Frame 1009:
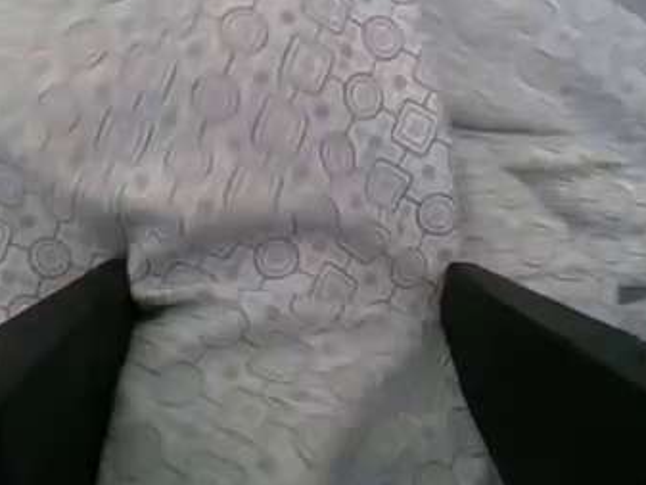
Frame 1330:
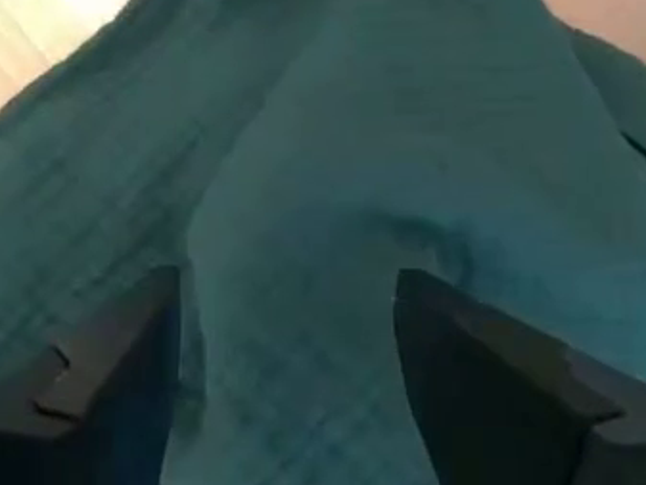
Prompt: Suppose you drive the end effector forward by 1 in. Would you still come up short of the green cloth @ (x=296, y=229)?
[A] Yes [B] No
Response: A

